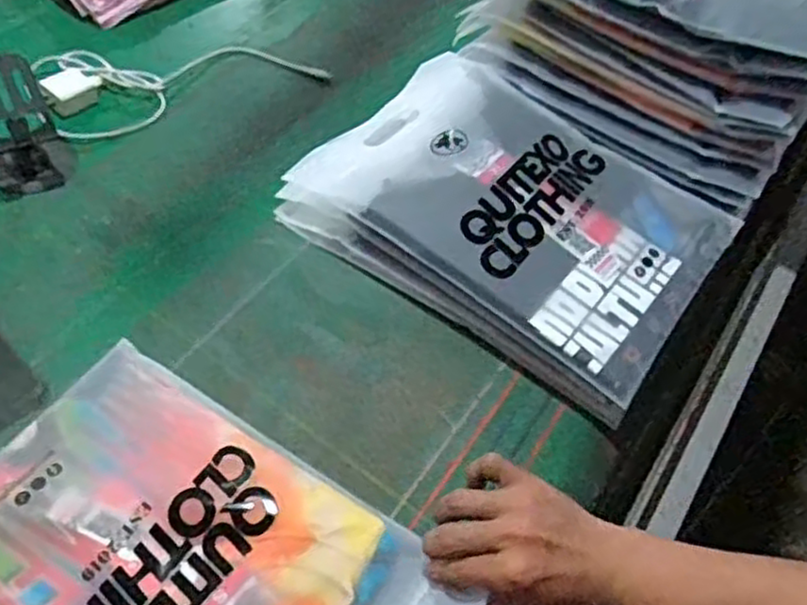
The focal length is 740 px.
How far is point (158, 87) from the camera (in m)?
0.78
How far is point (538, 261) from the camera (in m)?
0.66
